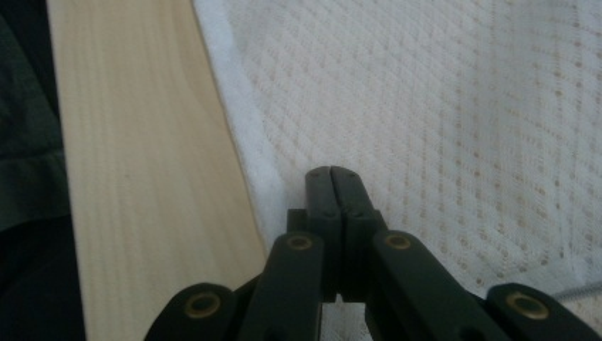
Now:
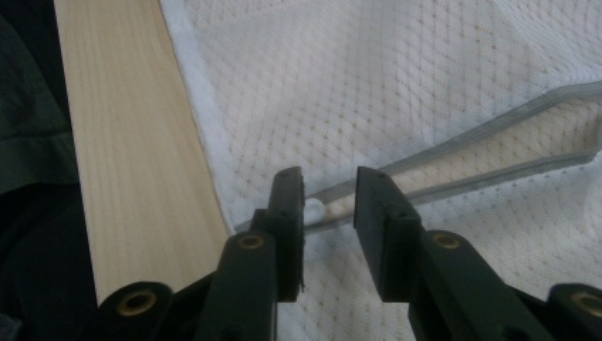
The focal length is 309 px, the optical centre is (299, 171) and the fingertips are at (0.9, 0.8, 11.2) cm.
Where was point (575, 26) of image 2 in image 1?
out of view
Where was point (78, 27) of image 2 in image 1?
[79, 43]
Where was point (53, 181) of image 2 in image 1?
[46, 215]
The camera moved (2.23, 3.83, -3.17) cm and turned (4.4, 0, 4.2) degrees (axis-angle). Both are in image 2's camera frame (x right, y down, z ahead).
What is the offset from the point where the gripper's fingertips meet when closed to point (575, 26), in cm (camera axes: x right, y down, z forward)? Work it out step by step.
In image 1: out of view, so can't triangulate
Depth by eye ≈ 16.3 cm
Right of the camera = (x - centre x) × depth / focal length = (575 - 299) × 16.3 / 309 = 14.6 cm
Down from the camera = (y - centre y) × depth / focal length = (26 - 171) × 16.3 / 309 = -7.6 cm
From the fingertips = (right, down, depth) - fingertips = (14.6, -7.6, 16.3) - (0.9, 0.8, 11.2) = (13.7, -8.4, 5.1) cm
Between the fingers? no
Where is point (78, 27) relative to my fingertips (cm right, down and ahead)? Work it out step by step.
In image 1: (79, 43)
Lens distortion: small
Corrected for the turn = (79, 43) rotated by (-4.4, 0, -4.2) degrees = (77, 86)
Parallax in y = 86 - 27 = 59 px
Pixels from centre = 86 - 171 = -85 px
Depth = (focal length × move down - pixels from centre × move ahead) / parallax = (309 × 3.83 - (-85) × (-3.17)) / 59 = (1183.47 - 269.45) / 59 = 914.02 / 59 = 15.5 cm
Right of the camera = (x - centre x) × depth / focal length = (78 - 299) × 15.5 / 309 = -11.1 cm
Down from the camera = (y - centre y) × depth / focal length = (27 - 171) × 15.5 / 309 = -7.2 cm
From the fingertips = (right, down, depth) - fingertips = (-11.1, -7.2, 15.5) - (0.9, 0.8, 11.2) = (-12.0, -8.0, 4.3) cm
Between the fingers? no
